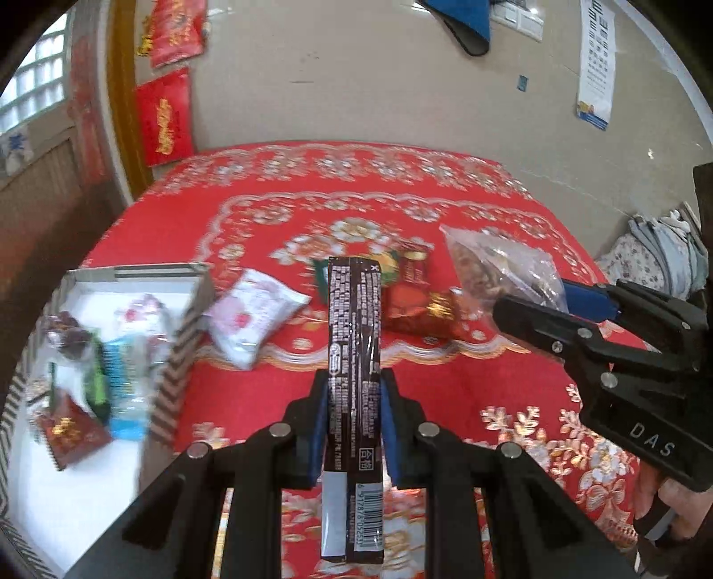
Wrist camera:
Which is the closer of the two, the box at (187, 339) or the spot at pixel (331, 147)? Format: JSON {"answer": "box at (187, 339)"}
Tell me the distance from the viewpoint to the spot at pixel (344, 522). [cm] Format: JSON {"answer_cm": 8.8}
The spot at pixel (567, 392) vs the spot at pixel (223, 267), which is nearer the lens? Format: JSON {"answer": "spot at pixel (567, 392)"}
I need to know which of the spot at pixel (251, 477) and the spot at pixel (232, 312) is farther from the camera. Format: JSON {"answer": "spot at pixel (232, 312)"}
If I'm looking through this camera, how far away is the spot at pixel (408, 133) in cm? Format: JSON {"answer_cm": 57.9}
